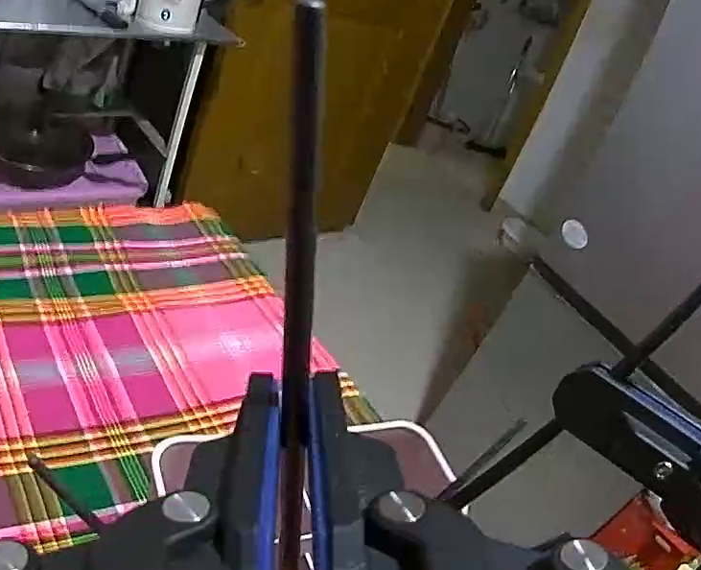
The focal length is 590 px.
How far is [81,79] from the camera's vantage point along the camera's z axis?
1.39 m

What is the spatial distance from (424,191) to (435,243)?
1.779 ft

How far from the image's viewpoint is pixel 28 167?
1179mm

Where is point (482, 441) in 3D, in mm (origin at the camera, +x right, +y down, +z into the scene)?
(309, 363, 1313)

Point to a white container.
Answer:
[397,428]

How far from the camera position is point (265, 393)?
112mm

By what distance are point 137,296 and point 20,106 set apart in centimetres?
110.2

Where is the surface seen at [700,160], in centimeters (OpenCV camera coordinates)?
(62.0, -20.1, 89.0)

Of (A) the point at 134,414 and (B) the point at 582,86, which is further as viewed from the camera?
(B) the point at 582,86

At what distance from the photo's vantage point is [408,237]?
2480 millimetres

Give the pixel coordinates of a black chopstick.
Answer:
(303,193)

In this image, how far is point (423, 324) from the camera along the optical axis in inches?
77.98

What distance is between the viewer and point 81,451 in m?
0.36

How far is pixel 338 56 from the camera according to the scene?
1683 mm

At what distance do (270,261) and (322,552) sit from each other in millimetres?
1857

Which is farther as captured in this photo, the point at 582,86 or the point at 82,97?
the point at 582,86

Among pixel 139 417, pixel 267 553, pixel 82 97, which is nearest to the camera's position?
pixel 267 553

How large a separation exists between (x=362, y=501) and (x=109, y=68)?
1.62 metres

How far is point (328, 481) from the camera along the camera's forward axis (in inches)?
3.53
